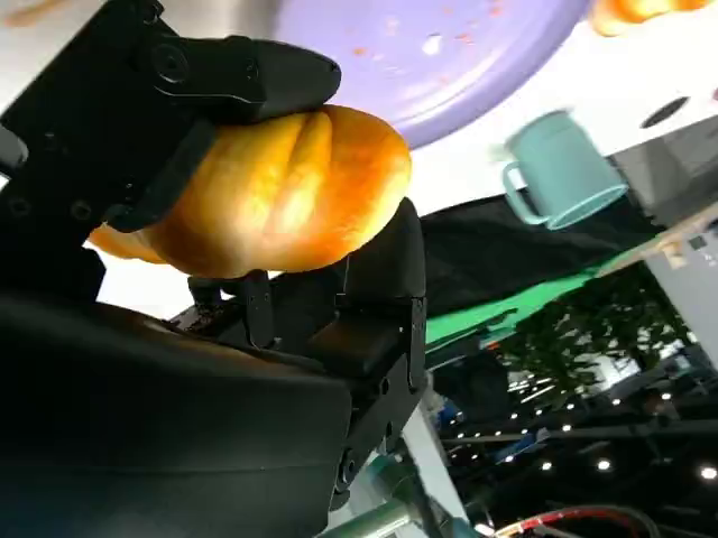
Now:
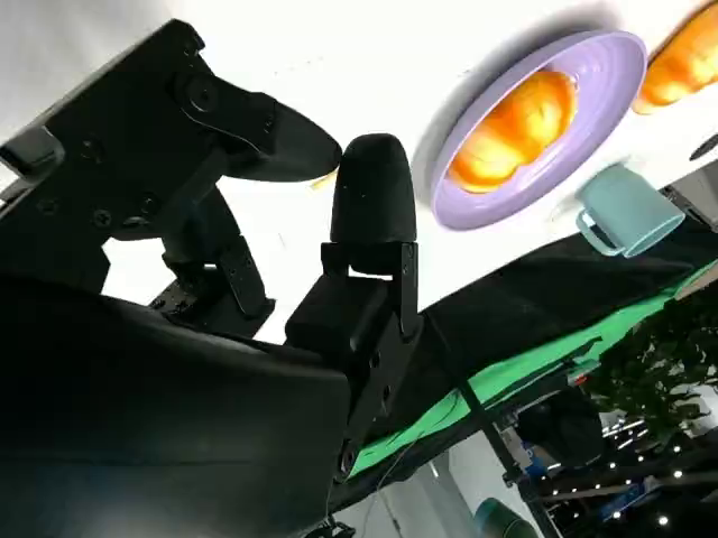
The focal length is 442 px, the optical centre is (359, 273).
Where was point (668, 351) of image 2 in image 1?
[579, 322]
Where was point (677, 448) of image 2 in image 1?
[570, 406]
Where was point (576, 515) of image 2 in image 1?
[474, 456]
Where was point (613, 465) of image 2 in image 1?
[514, 416]
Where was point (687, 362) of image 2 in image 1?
[594, 334]
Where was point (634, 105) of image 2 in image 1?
[591, 19]
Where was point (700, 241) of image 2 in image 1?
[632, 223]
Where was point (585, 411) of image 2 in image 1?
[495, 370]
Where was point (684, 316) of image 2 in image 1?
[601, 292]
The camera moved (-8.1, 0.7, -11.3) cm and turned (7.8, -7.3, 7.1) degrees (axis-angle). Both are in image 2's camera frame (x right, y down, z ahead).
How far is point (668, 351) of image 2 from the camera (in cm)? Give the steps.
Same point in image 1: (579, 322)
Lens distortion: small
Corrected for the turn = (579, 322) rotated by (-7.8, 7.3, -7.1) degrees = (669, 356)
Disparity in y = 356 - 351 = 5 px, too small to triangulate
Estimated depth ≈ 315.2 cm
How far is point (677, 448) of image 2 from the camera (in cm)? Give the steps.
Same point in image 1: (570, 406)
Lens distortion: small
Corrected for the turn = (570, 406) rotated by (-7.8, 7.3, -7.1) degrees = (679, 453)
Disparity in y = 453 - 448 = 5 px, too small to triangulate
Estimated depth ≈ 436.1 cm
